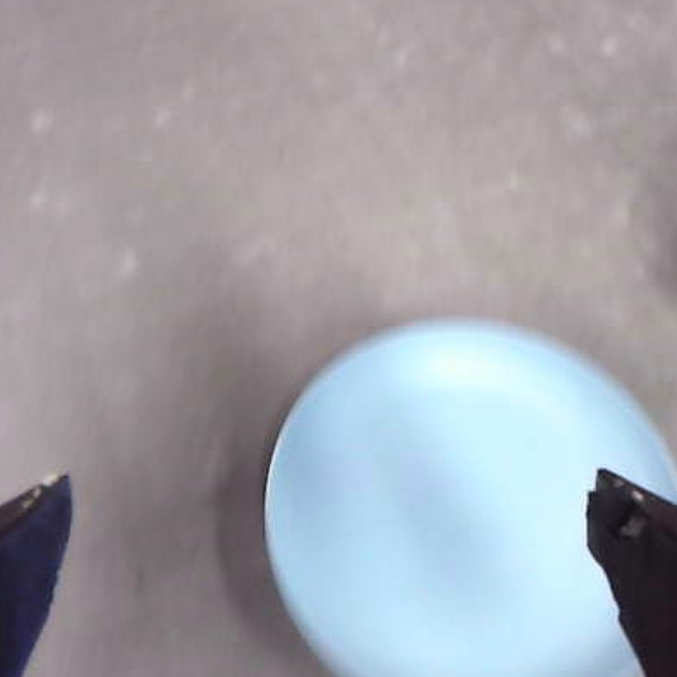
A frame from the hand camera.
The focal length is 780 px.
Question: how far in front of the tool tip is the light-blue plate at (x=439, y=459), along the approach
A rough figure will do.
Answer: 25 cm.

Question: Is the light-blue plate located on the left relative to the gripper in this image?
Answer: No.

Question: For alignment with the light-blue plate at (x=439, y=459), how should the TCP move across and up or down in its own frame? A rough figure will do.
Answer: Right 6 cm / down 13 cm.

